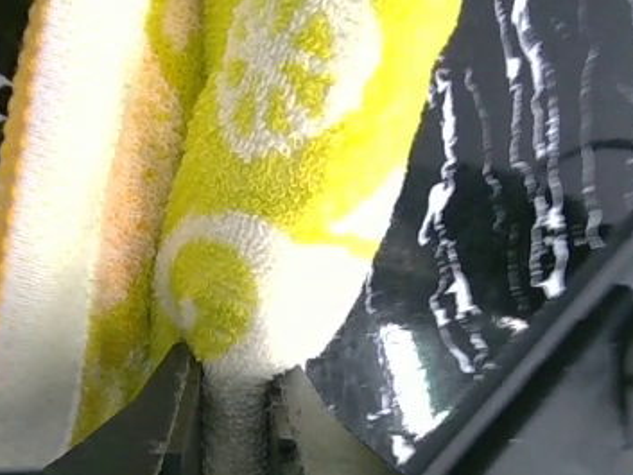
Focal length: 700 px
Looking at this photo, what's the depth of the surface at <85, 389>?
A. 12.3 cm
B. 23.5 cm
A
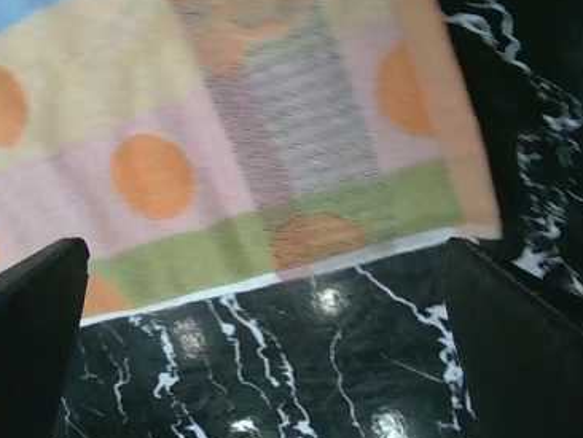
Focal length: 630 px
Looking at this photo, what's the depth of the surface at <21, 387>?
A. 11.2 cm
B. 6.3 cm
A
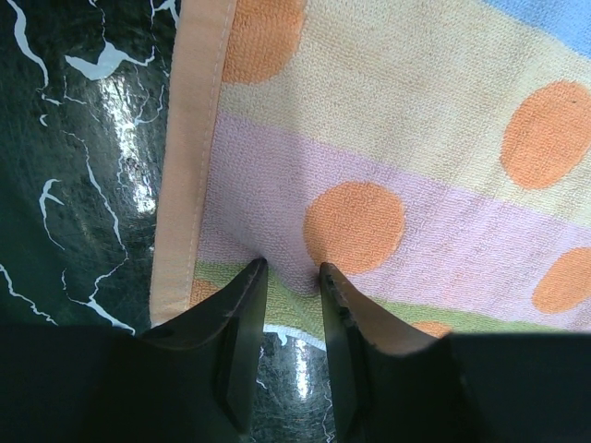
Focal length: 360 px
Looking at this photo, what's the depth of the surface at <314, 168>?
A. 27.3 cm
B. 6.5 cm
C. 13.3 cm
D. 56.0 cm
C
